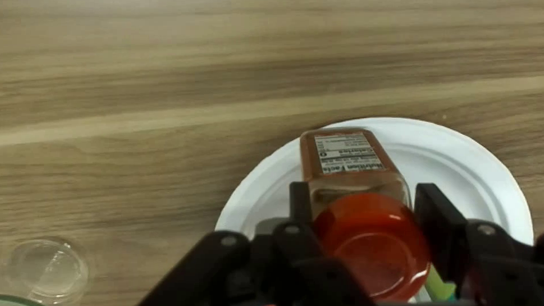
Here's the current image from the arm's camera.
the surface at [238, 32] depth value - 0.239 metres
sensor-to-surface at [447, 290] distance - 0.247 metres
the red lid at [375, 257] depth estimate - 0.151 metres
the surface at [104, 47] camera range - 0.242 metres
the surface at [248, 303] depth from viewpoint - 0.118 metres
